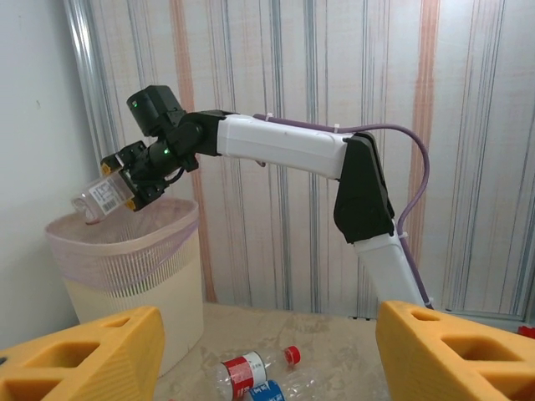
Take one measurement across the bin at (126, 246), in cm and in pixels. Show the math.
True size ≈ 23.9 cm
Edges: (72, 301), (200, 279)
Size in the image = √((200 - 72)² + (301 - 279)²) = 130 px
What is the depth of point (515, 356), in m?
0.061
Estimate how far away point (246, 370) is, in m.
0.552
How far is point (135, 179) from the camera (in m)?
0.539
